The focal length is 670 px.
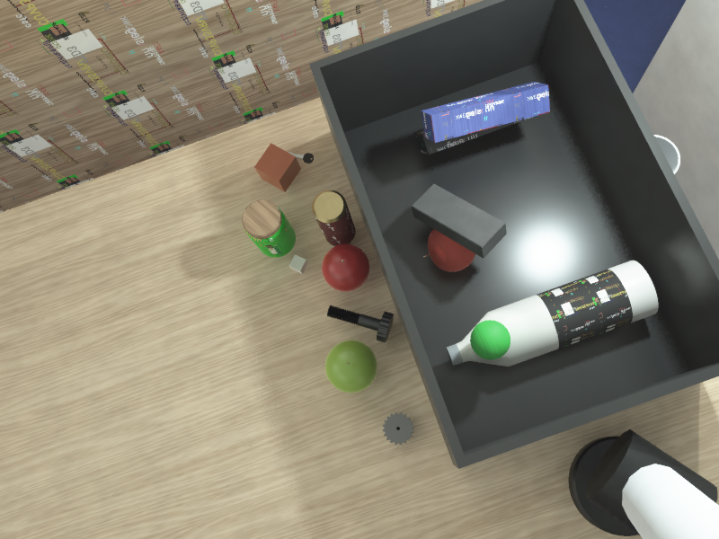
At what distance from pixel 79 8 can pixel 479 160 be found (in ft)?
2.28

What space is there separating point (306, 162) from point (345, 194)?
92 millimetres

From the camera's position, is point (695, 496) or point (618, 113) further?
point (618, 113)

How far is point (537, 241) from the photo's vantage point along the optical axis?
3.616ft

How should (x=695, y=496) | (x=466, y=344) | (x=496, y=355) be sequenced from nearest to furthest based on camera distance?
1. (x=695, y=496)
2. (x=496, y=355)
3. (x=466, y=344)

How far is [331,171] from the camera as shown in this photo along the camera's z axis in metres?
1.18

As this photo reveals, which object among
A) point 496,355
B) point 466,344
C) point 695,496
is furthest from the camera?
point 466,344

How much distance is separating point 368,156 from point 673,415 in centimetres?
64.0

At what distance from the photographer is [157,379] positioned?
3.647ft

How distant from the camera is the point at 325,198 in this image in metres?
1.02

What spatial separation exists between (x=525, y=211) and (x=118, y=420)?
0.75 m

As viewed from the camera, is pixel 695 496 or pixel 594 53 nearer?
pixel 695 496

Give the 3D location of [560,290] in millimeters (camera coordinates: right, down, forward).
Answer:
(300, 32, 1005)

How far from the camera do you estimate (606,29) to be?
2131mm

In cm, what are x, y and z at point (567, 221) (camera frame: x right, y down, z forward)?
(34.2, -7.9, 110.5)

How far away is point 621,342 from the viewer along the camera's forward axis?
104.8 centimetres

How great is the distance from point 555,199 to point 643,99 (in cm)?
72.5

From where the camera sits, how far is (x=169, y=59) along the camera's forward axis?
1260 mm

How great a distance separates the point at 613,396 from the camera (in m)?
1.03

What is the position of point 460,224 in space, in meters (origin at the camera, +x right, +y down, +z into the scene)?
(0.151, -0.068, 1.006)

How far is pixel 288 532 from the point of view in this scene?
1030 millimetres

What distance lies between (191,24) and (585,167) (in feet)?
2.39
